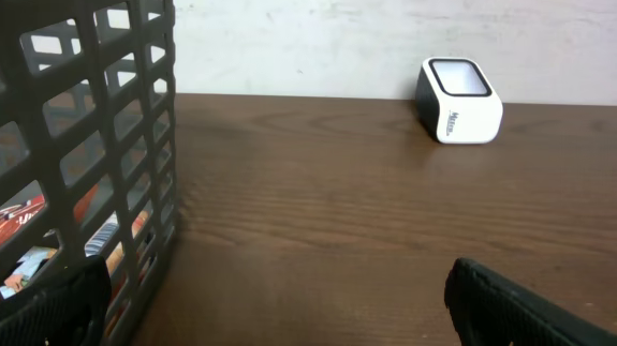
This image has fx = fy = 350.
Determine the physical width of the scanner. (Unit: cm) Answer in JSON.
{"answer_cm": 11.7}
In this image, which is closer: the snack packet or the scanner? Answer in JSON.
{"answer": "snack packet"}
